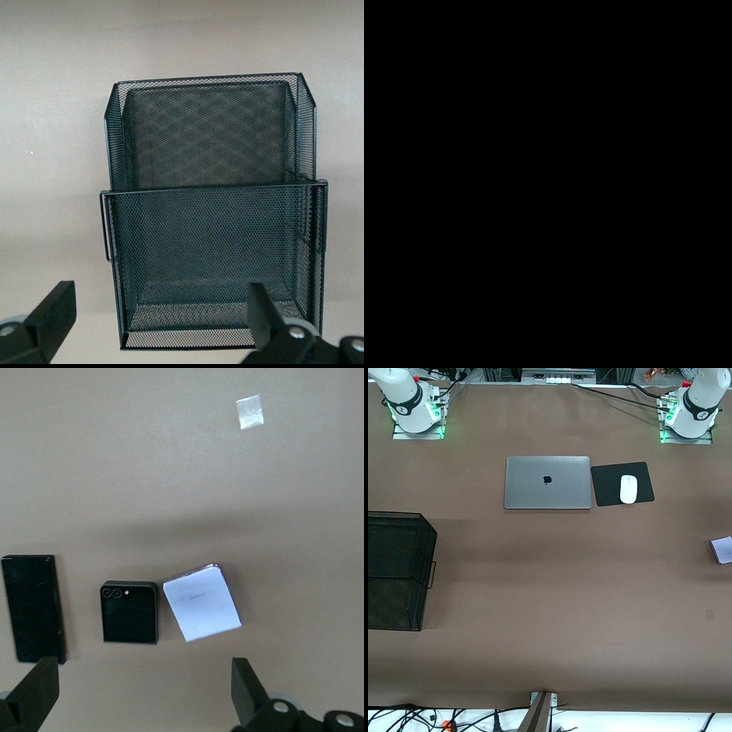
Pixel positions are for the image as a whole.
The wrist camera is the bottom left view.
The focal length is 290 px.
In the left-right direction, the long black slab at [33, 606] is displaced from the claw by 16.3 centimeters to the left.
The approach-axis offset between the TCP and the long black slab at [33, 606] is 22.3 centimeters.
